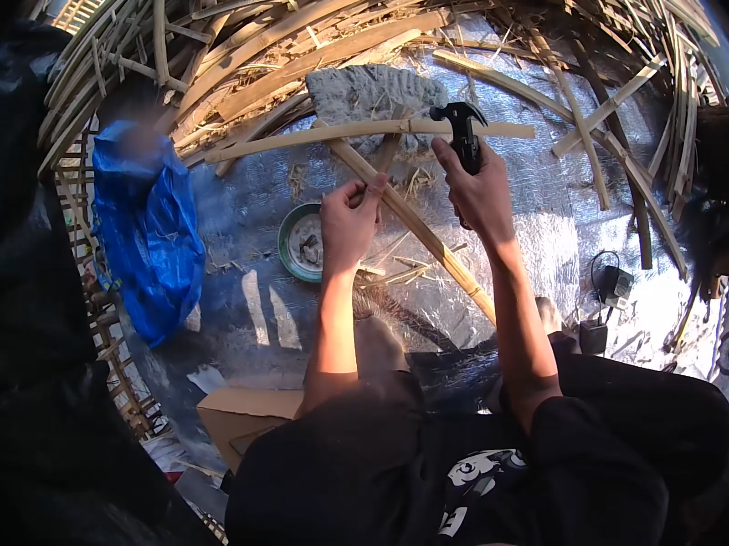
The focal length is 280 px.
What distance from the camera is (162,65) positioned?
0.334 m

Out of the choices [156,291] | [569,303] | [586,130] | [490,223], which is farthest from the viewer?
[156,291]

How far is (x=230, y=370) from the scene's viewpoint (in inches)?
22.39

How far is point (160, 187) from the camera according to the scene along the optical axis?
0.433 meters

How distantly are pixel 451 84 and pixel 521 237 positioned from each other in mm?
302

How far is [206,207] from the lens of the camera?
19.67 inches

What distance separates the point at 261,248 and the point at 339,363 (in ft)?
0.921

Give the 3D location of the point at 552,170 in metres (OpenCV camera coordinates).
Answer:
(0.336, -0.182, 0.391)

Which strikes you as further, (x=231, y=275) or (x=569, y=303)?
(x=231, y=275)

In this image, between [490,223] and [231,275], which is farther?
[231,275]

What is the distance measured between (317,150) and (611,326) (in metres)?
0.723

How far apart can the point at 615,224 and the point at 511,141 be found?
11.02 inches

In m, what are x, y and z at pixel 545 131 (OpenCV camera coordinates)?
(0.330, -0.256, 0.382)

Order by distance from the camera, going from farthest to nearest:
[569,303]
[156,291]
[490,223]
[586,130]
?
[156,291] → [569,303] → [586,130] → [490,223]

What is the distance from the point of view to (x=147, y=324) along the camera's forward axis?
0.560 m

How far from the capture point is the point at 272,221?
49.2 cm

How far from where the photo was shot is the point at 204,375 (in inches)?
22.75

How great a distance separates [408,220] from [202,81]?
1.587ft

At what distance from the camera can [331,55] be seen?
16.18 inches

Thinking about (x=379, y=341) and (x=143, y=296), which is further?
(x=143, y=296)

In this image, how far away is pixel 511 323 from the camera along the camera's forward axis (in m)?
0.308

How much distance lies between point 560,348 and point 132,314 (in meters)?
1.001

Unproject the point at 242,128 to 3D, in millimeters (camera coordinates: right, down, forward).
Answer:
(-256, -301, 487)
